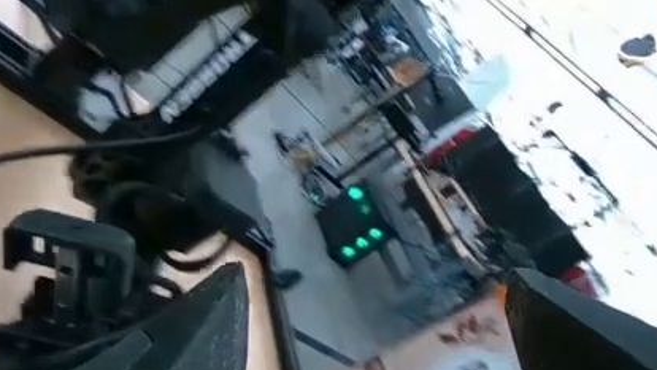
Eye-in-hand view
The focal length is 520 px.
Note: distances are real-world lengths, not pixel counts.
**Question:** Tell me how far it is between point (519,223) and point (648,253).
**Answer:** The distance from point (519,223) to point (648,253) is 4.3ft.

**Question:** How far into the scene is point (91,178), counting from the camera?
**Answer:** Point (91,178) has a depth from the camera of 1.2ft.

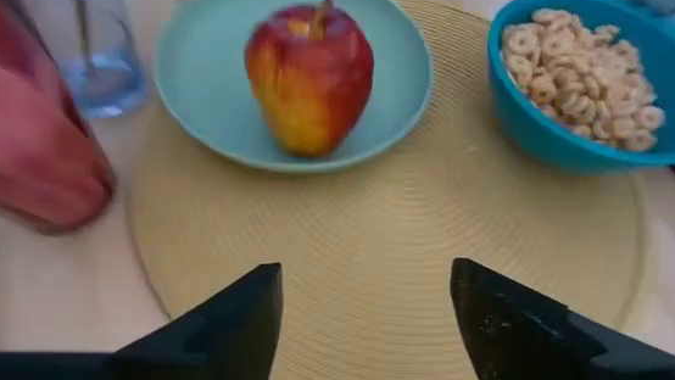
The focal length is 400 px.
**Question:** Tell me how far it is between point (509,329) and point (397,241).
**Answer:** The distance from point (509,329) to point (397,241) is 0.6ft.

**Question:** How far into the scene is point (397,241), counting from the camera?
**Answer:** Point (397,241) has a depth from the camera of 0.8ft.

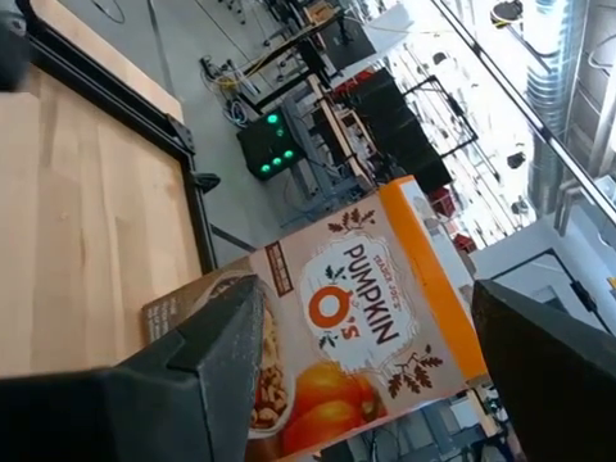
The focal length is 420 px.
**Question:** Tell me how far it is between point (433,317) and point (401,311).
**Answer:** The distance from point (433,317) to point (401,311) is 0.1ft.

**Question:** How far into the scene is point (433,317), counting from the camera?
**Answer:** Point (433,317) has a depth from the camera of 1.1ft.

